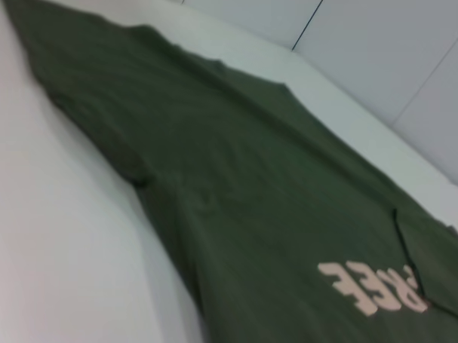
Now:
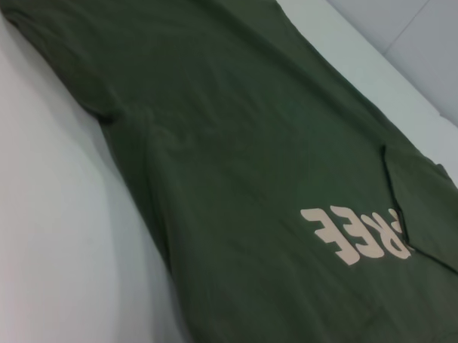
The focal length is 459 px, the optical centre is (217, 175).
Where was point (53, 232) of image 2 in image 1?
[99, 277]
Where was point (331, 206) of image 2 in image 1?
[348, 262]
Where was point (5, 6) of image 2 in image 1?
[54, 94]
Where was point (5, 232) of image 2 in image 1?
[60, 276]
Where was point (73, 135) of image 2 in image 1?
[113, 197]
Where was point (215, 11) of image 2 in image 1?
[230, 94]
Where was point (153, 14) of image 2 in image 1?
[176, 98]
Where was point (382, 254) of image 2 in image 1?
[399, 306]
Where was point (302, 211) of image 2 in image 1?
[319, 265]
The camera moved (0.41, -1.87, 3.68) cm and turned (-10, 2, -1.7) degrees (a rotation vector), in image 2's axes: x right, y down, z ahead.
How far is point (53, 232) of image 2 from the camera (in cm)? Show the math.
In image 1: (99, 277)
Lens distortion: small
Without the rotation = (99, 277) rotated by (10, -2, 1.7) degrees = (83, 192)
Disparity in y = 192 - 232 = -40 px
Pixels from centre = 192 - 175 = 17 px
Depth = (focal length · move down - pixels from centre · move ahead) / disparity = (459 · (-1.87) - 17 · 3.68) / (-40) = (-858.33 - 62.56) / (-40) = -920.89 / (-40) = 23.0 cm
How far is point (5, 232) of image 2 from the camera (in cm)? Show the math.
In image 1: (60, 276)
Lens distortion: small
Without the rotation = (60, 276) rotated by (10, -2, 1.7) degrees = (44, 190)
Disparity in y = 190 - 232 = -42 px
Pixels from centre = 190 - 175 = 15 px
Depth = (focal length · move down - pixels from centre · move ahead) / disparity = (459 · (-1.87) - 15 · 3.68) / (-42) = (-858.33 - 55.2) / (-42) = -913.53 / (-42) = 21.8 cm
